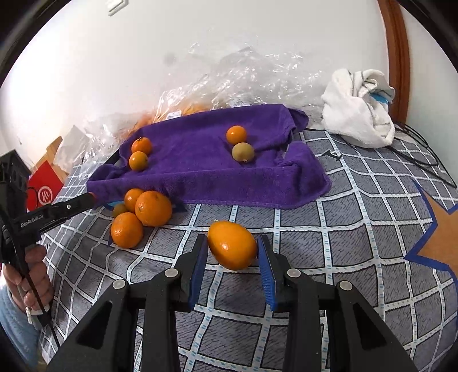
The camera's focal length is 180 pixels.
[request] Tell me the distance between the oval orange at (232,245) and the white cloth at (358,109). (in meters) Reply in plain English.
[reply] The vector from the oval orange at (232,245) to the white cloth at (358,109) has a length of 0.245 m.
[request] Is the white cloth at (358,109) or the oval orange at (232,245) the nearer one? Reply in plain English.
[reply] Between the white cloth at (358,109) and the oval orange at (232,245), the one closer to the camera is the oval orange.
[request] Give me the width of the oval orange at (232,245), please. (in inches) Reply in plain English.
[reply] The true width of the oval orange at (232,245) is 1.1 in.
